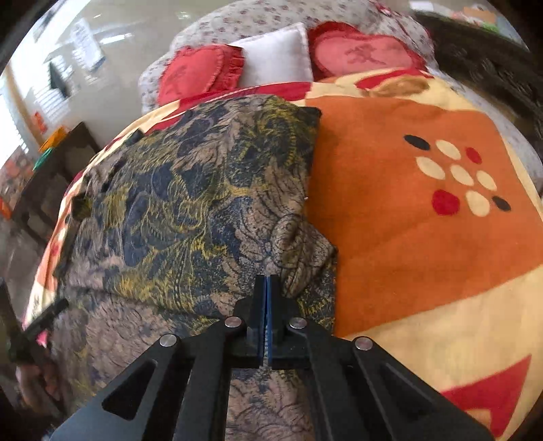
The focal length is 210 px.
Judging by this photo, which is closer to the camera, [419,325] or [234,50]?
[419,325]

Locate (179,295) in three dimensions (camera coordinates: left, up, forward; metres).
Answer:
(0.068, -0.050, 0.137)

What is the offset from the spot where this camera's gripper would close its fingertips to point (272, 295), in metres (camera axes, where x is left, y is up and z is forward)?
(0.001, 0.006, -0.038)

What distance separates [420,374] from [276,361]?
127 mm

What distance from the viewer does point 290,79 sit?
522mm

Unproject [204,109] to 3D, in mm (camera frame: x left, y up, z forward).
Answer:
(96, 169, 252)

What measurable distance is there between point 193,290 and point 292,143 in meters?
0.125

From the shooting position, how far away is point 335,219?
14.3cm

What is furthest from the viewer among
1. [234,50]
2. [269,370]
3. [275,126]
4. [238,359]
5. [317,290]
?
[234,50]

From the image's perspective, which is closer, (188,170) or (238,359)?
(238,359)

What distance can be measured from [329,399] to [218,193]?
0.142 metres

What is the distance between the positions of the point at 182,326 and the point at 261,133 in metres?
0.153

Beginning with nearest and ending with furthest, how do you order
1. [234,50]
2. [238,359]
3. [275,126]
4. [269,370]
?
[238,359] → [269,370] → [275,126] → [234,50]

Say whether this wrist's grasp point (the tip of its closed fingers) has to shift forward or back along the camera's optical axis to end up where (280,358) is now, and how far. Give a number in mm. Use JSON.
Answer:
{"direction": "back", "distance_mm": 69}

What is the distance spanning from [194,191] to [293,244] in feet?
0.309

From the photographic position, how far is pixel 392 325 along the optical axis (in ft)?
0.375

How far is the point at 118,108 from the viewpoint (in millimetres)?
1019

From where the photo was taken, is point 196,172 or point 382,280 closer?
point 382,280

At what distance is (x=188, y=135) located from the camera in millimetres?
212

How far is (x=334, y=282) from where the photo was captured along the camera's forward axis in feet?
0.405

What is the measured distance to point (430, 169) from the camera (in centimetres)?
14.1

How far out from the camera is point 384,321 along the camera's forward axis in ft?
0.379

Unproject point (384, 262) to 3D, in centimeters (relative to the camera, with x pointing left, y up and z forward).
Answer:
(-7.7, -2.3, 12.7)

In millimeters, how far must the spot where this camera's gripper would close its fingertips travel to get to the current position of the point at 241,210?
52

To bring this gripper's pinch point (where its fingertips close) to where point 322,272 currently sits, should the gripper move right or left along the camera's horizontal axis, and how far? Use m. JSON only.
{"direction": "right", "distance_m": 0.030}

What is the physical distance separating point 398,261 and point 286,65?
2.135 feet

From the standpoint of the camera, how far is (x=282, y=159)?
0.136 m
